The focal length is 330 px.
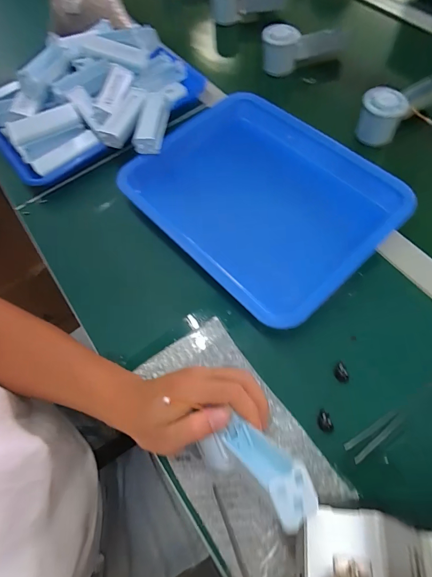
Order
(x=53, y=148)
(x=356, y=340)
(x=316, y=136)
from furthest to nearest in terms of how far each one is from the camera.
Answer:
1. (x=53, y=148)
2. (x=316, y=136)
3. (x=356, y=340)

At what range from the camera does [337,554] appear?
22.6cm

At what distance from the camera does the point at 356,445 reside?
31.7cm

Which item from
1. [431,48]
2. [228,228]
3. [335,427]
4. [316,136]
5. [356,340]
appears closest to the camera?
[335,427]

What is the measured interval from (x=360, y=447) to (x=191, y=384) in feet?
0.583

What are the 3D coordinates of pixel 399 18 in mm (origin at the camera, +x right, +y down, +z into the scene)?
(408, -596, 709)

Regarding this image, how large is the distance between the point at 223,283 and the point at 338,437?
0.201 m

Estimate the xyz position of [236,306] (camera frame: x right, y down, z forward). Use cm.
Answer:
(2.5, 2.1, 39.2)

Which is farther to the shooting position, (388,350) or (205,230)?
(205,230)

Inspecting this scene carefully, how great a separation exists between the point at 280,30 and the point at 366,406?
0.613 metres

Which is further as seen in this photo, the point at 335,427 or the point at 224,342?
the point at 224,342

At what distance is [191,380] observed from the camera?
11.55 inches

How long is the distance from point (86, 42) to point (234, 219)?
0.381 meters

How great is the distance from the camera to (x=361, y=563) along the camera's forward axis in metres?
0.221

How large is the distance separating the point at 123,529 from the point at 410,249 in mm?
529

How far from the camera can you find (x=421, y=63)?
0.790 meters

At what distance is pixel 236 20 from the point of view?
0.685 meters

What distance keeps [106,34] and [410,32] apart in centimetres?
67.2

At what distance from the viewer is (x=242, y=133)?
0.523 meters

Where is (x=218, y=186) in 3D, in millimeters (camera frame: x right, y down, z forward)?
(8, -179, 580)

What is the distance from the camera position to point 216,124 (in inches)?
20.34

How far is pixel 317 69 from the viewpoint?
24.44 inches
